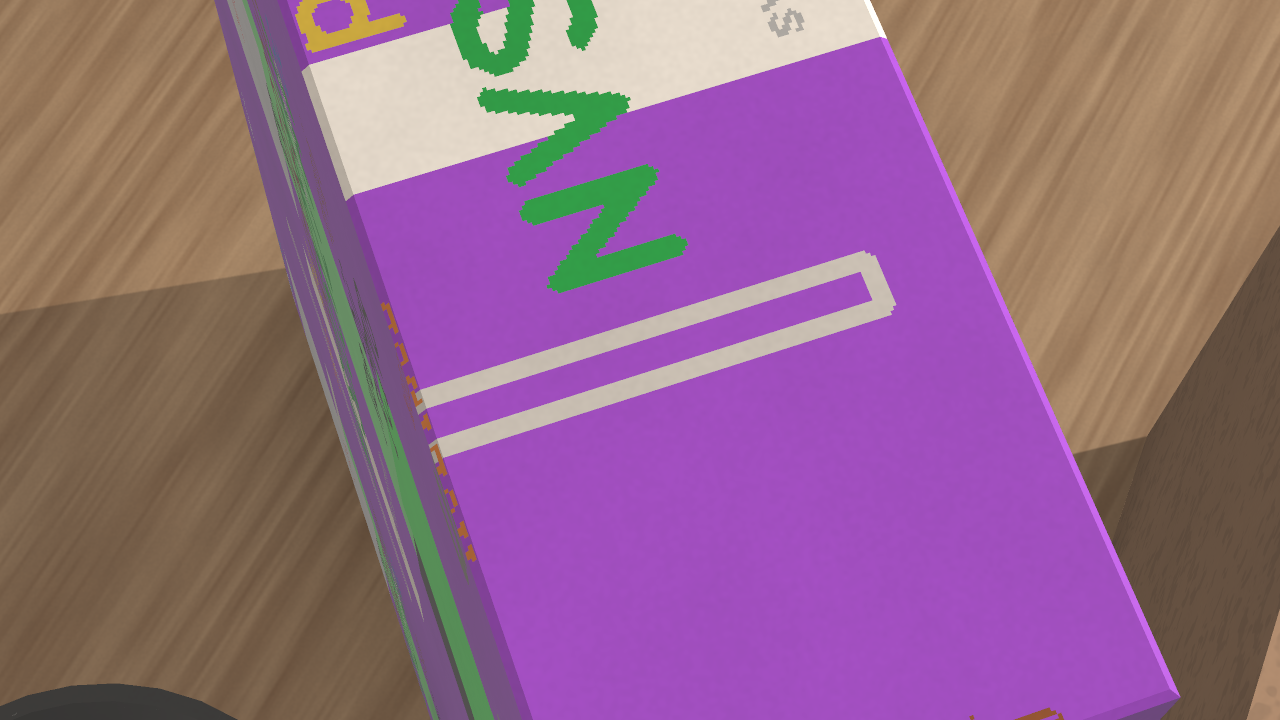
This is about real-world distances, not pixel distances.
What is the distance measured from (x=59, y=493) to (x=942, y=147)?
21.6cm

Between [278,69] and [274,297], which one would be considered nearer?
[278,69]

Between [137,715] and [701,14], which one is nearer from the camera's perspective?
[701,14]

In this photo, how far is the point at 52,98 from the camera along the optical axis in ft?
1.837

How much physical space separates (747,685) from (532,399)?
0.101 ft

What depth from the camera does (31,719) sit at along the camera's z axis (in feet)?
1.298

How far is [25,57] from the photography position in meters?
0.564

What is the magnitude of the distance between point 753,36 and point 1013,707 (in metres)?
0.066

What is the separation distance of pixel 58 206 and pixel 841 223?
370 mm

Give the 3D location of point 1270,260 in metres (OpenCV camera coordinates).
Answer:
(0.113, -0.018, 0.429)

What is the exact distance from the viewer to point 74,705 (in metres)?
0.395

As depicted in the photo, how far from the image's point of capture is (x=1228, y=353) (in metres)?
0.440

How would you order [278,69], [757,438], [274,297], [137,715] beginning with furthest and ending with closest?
[274,297], [137,715], [278,69], [757,438]

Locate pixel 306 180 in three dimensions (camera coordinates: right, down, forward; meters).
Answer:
(-0.039, -0.021, 0.280)

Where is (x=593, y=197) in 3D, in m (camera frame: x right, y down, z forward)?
(-0.004, -0.014, 0.213)

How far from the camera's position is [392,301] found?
209 mm

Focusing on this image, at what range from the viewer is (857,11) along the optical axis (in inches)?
8.71

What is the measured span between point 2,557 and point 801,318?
0.346 metres

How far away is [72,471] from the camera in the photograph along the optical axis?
0.525 m

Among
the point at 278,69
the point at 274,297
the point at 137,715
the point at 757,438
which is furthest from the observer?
the point at 274,297

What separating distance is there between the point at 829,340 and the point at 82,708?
0.225m

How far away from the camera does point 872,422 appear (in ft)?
0.675
